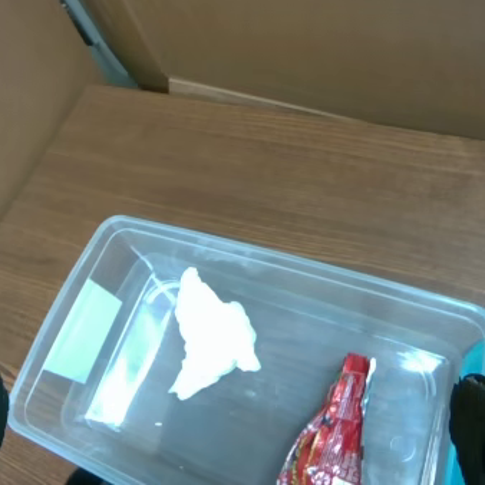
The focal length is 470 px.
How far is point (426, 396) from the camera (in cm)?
37.5
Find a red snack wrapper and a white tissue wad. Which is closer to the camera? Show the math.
Red snack wrapper: pixel (323, 462), depth ≈ 34.4 cm
White tissue wad: pixel (215, 327), depth ≈ 39.3 cm
Depths: 34.4 < 39.3
Closer to the camera: red snack wrapper
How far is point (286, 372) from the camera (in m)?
0.410
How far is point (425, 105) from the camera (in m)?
0.484
